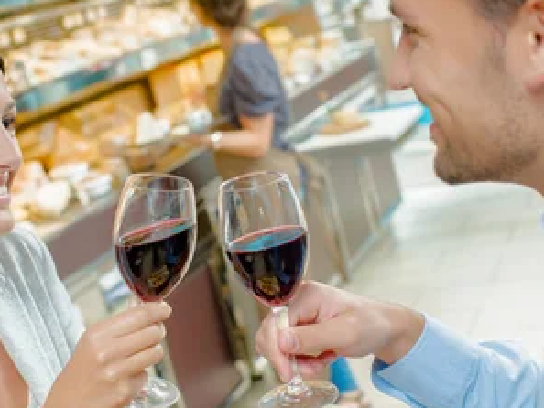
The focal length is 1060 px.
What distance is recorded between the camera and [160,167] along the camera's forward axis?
4485 millimetres

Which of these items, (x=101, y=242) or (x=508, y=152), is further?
(x=101, y=242)

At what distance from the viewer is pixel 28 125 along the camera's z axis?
4450 millimetres

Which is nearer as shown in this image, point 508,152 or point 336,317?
point 508,152

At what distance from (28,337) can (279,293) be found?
0.54 m

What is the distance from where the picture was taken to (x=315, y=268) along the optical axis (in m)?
5.72

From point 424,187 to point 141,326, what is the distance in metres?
6.82

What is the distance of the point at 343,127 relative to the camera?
19.8 ft

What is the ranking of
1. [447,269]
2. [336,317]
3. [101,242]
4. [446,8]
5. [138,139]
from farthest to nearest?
[447,269]
[138,139]
[101,242]
[336,317]
[446,8]

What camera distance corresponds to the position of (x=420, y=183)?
26.4 ft

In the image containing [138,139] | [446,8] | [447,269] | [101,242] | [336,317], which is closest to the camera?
[446,8]

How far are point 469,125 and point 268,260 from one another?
38 cm

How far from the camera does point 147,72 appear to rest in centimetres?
543

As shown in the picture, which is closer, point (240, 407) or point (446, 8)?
point (446, 8)

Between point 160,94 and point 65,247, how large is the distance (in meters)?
1.86

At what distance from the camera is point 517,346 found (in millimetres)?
1500

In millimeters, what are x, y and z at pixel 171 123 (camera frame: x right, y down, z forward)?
(-482, -385, 5072)

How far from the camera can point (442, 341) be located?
1.44m

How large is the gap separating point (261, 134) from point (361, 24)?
3443 mm

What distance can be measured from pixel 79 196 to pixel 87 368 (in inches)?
114

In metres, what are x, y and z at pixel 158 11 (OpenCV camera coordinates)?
(-0.57, -0.96, 5.31)

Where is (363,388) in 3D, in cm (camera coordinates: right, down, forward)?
(40, 80, 464)

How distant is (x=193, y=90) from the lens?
562 centimetres
